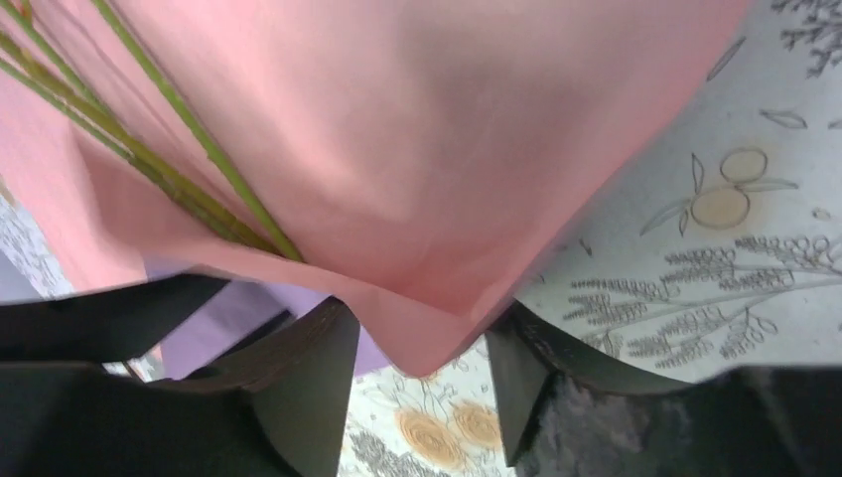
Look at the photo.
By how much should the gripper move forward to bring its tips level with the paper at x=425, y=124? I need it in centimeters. 2.8 centimeters in the pointing direction.
